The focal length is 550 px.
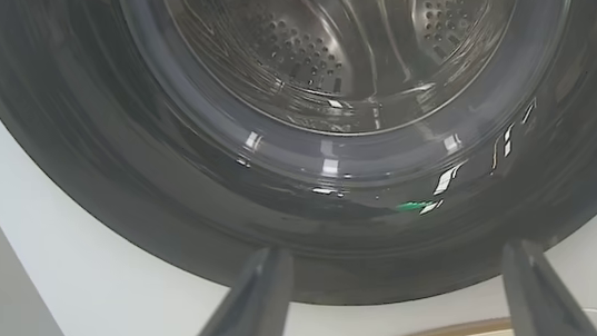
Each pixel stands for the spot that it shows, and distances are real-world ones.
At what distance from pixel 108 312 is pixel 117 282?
37mm

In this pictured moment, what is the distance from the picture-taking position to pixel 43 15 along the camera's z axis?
1.210 feet

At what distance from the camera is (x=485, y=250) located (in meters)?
0.409

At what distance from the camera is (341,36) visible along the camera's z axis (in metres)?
0.426

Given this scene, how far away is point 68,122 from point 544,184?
13.06 inches

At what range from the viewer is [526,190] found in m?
0.389

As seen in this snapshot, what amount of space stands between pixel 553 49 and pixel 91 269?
0.405 meters

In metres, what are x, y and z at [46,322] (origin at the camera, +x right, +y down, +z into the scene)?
(-0.355, 0.224, 0.858)

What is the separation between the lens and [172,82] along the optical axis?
1.396 feet

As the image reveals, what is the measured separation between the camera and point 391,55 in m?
0.429

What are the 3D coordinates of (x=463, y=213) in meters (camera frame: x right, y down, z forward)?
(0.126, 0.035, 0.405)

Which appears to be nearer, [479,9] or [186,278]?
[479,9]

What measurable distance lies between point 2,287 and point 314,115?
2.419 feet

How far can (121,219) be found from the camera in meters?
0.426

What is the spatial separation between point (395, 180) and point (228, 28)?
0.553 ft

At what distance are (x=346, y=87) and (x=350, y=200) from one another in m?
0.092

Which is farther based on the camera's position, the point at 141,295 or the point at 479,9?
the point at 141,295

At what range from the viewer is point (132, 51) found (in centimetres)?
40.1

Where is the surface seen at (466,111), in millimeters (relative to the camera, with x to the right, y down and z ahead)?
(135, -45, 428)

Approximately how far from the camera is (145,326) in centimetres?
51.9
